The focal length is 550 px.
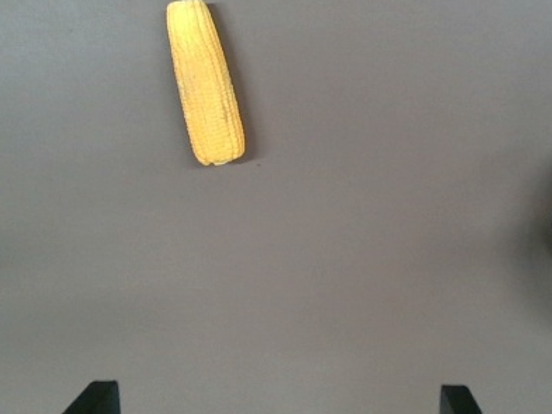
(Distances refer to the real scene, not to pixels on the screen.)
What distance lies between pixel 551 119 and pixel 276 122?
0.277m

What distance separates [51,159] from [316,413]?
0.406 meters

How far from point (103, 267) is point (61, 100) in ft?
0.596

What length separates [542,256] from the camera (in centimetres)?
55.8

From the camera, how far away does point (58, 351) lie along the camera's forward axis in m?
0.641

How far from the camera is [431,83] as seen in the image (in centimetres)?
52.5

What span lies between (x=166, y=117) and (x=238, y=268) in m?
0.176

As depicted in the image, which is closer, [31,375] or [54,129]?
[54,129]

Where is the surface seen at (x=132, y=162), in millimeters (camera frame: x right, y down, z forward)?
(-147, -47, 576)

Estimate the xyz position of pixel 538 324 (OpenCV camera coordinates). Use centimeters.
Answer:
(29.0, 13.1, 57.9)

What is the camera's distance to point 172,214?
58.6 cm

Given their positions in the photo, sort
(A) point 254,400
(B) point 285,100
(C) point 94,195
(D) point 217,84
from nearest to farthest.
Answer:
(D) point 217,84 < (B) point 285,100 < (C) point 94,195 < (A) point 254,400

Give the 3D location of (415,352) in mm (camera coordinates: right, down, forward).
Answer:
(156, 164, 600)

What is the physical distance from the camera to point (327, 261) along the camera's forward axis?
1.913ft

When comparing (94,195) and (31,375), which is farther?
(31,375)

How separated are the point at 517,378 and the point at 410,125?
31.5cm

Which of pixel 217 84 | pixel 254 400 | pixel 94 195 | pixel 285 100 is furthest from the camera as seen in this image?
pixel 254 400

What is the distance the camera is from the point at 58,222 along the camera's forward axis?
60.1 centimetres

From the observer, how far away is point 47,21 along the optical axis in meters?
0.547

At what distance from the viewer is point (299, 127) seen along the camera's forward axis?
0.550 meters

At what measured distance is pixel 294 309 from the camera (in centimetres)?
60.1

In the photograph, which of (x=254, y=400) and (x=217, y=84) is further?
(x=254, y=400)

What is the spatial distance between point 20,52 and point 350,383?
0.495 metres
